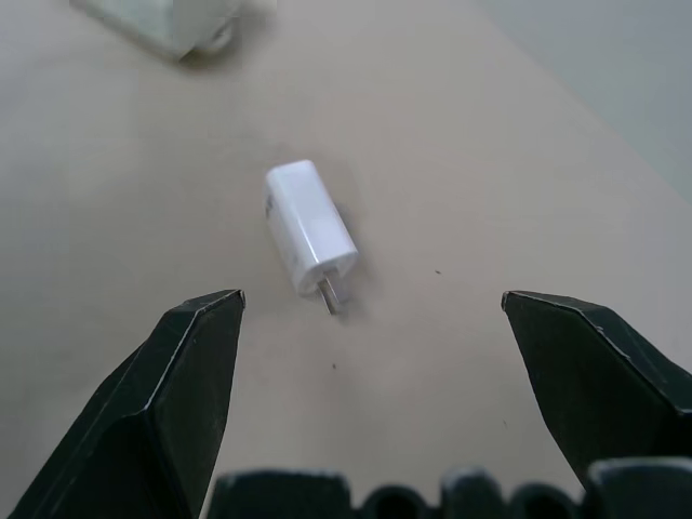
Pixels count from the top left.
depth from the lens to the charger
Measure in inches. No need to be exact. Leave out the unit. 7
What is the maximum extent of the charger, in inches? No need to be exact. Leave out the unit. 3
